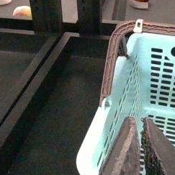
Compare point (131, 6) with point (4, 140): which one is closer to the camera?

point (4, 140)

How far is the basket at pixel (123, 98) away from point (164, 39)? Measure in cm. Leave out the unit.

17

I'd like the distance from the camera to the basket at pixel (123, 98). Measure in cm. Leave out the unit.

51

What's the length of the vector from point (4, 140) to point (131, 6)? Measure in cm. Leave out the unit.

91

Point (66, 30) vs point (164, 39): is the first one farther from the camera?

Yes

At what distance from the camera does point (40, 154) appear? Measure in cm. Leave out the unit.

61

